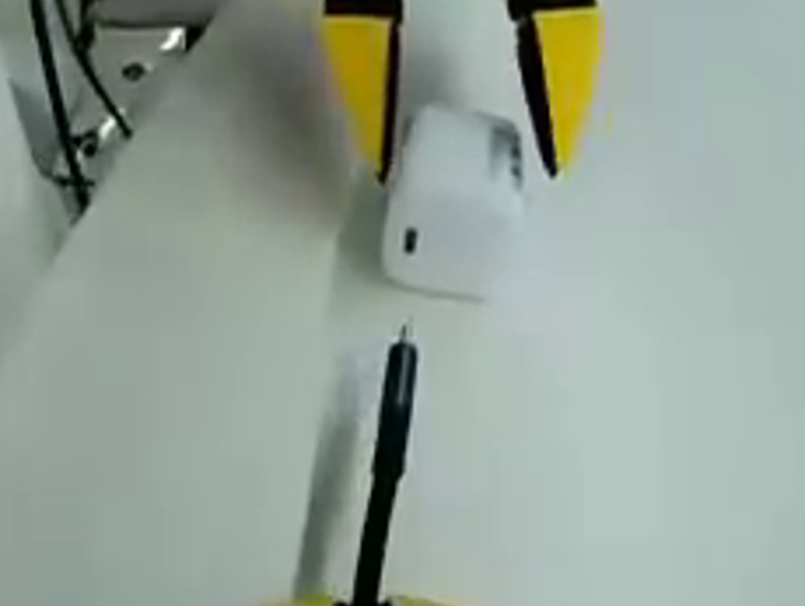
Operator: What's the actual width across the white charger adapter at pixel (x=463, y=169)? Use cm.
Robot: approx. 3.6 cm
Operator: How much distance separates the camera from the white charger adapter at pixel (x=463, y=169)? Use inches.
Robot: approx. 7.7 in
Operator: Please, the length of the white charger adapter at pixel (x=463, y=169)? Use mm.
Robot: approx. 52 mm
